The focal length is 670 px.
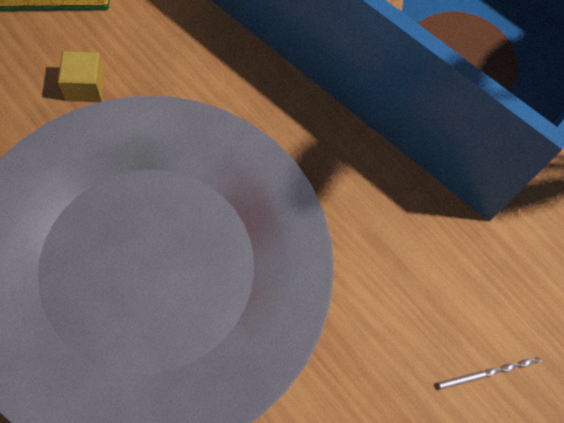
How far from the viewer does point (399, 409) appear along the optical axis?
0.452 metres

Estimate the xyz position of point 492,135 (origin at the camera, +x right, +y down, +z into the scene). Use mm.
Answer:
(137, -50, 436)

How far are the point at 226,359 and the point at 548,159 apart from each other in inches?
9.63

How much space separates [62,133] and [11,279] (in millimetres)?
113

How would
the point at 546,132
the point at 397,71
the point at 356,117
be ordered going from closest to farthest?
the point at 546,132
the point at 397,71
the point at 356,117

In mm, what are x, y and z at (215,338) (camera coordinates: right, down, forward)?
(-46, 87, 456)

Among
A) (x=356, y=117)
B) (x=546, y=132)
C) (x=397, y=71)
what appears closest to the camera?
(x=546, y=132)

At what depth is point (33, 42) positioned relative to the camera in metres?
0.538

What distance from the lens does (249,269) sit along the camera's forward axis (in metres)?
0.477

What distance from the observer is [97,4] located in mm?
547

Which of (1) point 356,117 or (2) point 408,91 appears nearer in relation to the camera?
(2) point 408,91

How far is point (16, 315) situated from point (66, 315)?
32mm

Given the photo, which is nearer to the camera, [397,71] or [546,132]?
[546,132]

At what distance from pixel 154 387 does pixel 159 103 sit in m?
0.209

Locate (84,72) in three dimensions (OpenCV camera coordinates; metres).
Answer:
(-0.148, -0.104, 0.499)

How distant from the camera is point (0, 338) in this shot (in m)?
0.436

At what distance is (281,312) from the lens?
45.9 cm

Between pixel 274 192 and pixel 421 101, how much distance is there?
0.123m

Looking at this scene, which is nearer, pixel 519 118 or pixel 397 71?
pixel 519 118

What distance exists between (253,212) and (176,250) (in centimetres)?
6.2

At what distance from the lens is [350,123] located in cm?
53.3

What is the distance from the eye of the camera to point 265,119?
52.9 centimetres

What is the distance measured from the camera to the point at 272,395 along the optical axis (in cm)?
43.1
